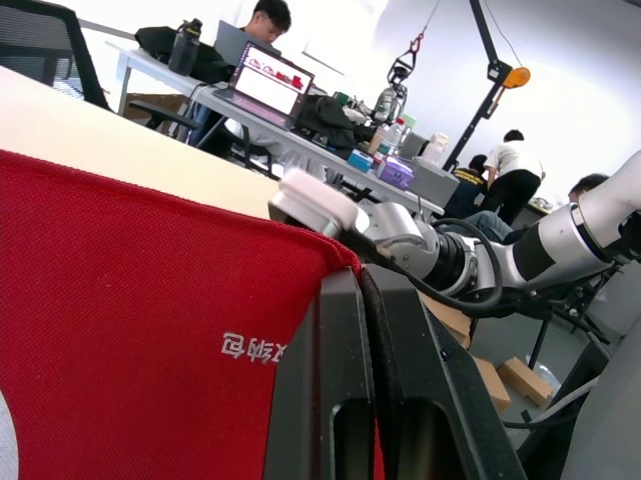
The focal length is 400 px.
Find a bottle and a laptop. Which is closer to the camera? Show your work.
Bottle: pixel (185, 44), depth ≈ 128.9 cm
Laptop: pixel (267, 87), depth ≈ 146.2 cm
Compare the depths: 128.9 < 146.2
Answer: bottle
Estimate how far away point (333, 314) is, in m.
0.071
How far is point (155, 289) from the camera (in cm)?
10.0
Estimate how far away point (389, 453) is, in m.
0.061
